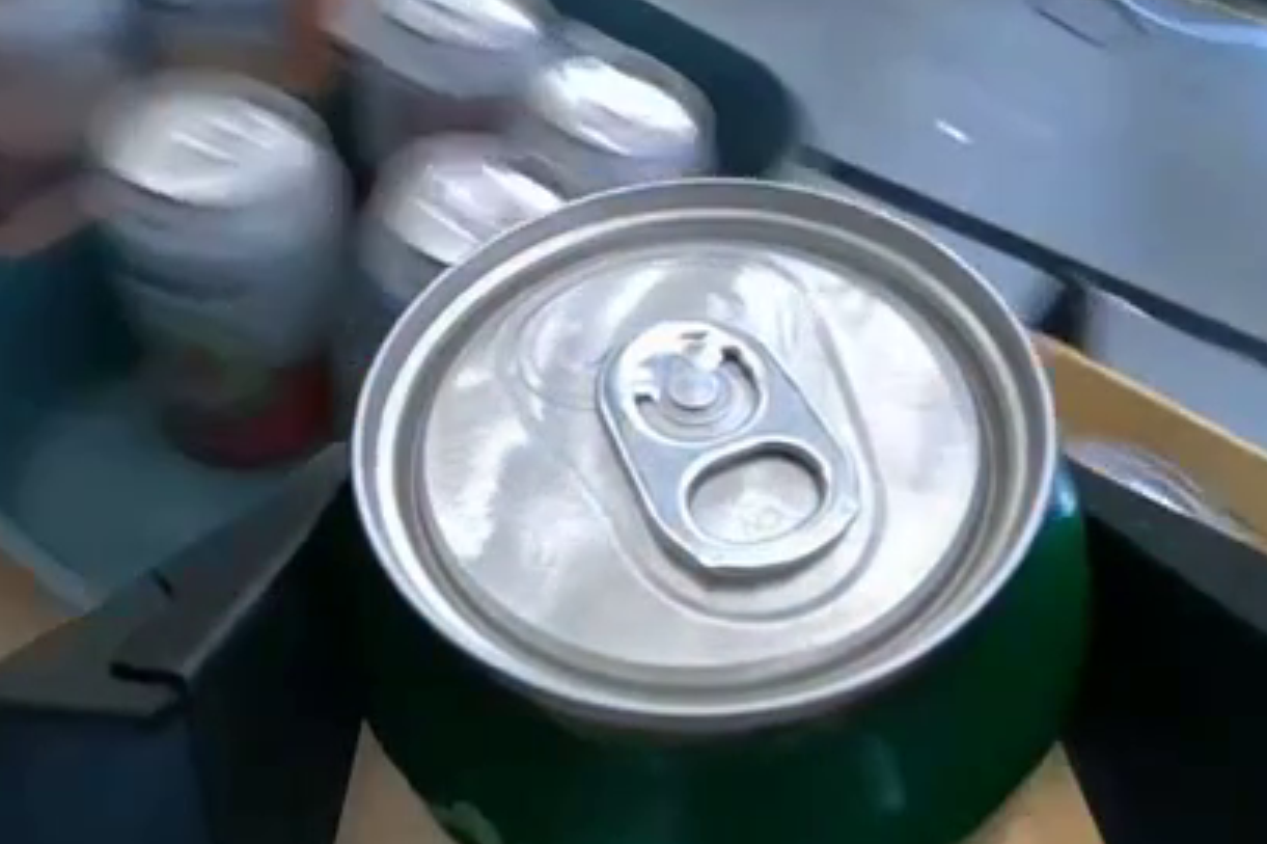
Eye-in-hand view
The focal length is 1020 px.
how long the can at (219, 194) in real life 123 millimetres
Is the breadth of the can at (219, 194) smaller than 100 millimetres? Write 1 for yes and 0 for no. 1
